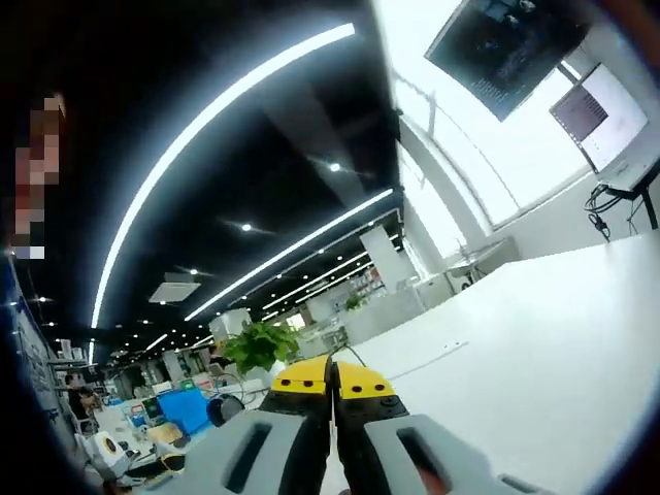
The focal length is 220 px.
<question>Which one's further back, the spot at pixel x=286, y=98 or the spot at pixel x=494, y=170? Answer in JSON.</question>
<answer>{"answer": "spot at pixel x=286, y=98"}</answer>
<question>I need the actual distance from the spot at pixel x=286, y=98 to the spot at pixel x=253, y=124, not the on-screen one. Report lengths in metres. Answer in JSON.</question>
<answer>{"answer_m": 0.44}</answer>
<question>Looking at this photo, what's the depth of the spot at pixel x=407, y=134, in metres? Answer in JSON.</question>
<answer>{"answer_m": 2.27}</answer>
<question>Depth of the spot at pixel x=399, y=237 from the viewer, in metres? Answer in JSON.</question>
<answer>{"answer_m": 5.47}</answer>
